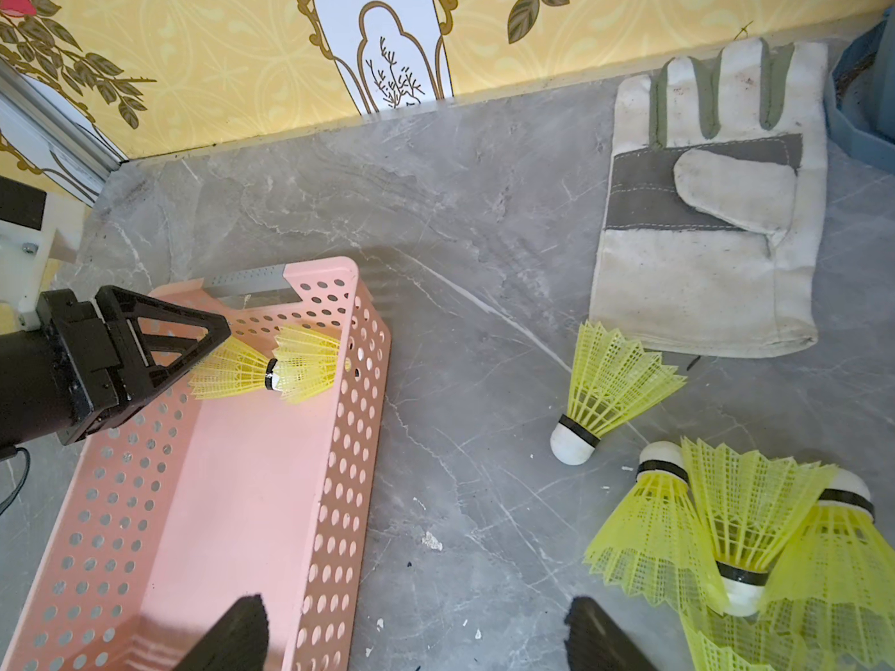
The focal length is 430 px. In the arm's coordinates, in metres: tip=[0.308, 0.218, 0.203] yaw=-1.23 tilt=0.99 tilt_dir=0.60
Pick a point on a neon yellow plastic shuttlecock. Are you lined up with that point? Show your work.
Neon yellow plastic shuttlecock: at (757, 495)
Where the gripper would land if lowered straight down: (524, 618)
Gap right in the picture ≈ 0.118 m
Gap up in the picture ≈ 0.049 m
Picture right, in the arm's axes = (cos(yaw), sin(yaw)) = (cos(-1.23), sin(-1.23)) = (0.334, -0.942)
Picture up, in the arm's axes = (-sin(yaw), cos(yaw)) = (0.942, 0.334)
Move = gap right × picture right + gap up × picture up = 0.118 × (0.334, -0.942) + 0.049 × (0.942, 0.334) = (0.086, -0.095) m
Goal = tip + move = (0.308, 0.218) + (0.086, -0.095) = (0.394, 0.123) m
Length of the move = √(0.086² + (-0.095)²) = 0.128 m
Lined up (within 0.02 m)? 0.128 ≥ 0.02, so no
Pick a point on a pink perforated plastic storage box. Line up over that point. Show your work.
Pink perforated plastic storage box: at (214, 506)
Where the gripper would land if lowered straight down: (524, 618)
Gap right in the picture ≈ -0.246 m
Gap up in the picture ≈ 0.075 m
Picture right, in the arm's axes = (cos(yaw), sin(yaw)) = (cos(-1.23), sin(-1.23)) = (0.334, -0.942)
Picture up, in the arm's axes = (-sin(yaw), cos(yaw)) = (0.942, 0.334)
Move = gap right × picture right + gap up × picture up = -0.246 × (0.334, -0.942) + 0.075 × (0.942, 0.334) = (-0.012, 0.257) m
Goal = tip + move = (0.308, 0.218) + (-0.012, 0.257) = (0.296, 0.475) m
Length of the move = √((-0.012)² + 0.257²) = 0.257 m
Lined up before moving (within 0.02 m)? 0.257 ≥ 0.02, so no
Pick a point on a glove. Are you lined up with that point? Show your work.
Glove: at (719, 161)
Where the gripper would land if lowered straight down: (524, 618)
Gap right in the picture ≈ 0.175 m
Gap up in the picture ≈ 0.283 m
Picture right, in the arm's axes = (cos(yaw), sin(yaw)) = (cos(-1.23), sin(-1.23)) = (0.334, -0.942)
Picture up, in the arm's axes = (-sin(yaw), cos(yaw)) = (0.942, 0.334)
Move = gap right × picture right + gap up × picture up = 0.175 × (0.334, -0.942) + 0.283 × (0.942, 0.334) = (0.325, -0.070) m
Goal = tip + move = (0.308, 0.218) + (0.325, -0.070) = (0.633, 0.148) m
Length of the move = √(0.325² + (-0.070)²) = 0.332 m
Lined up (within 0.02 m)? 0.332 ≥ 0.02, so no
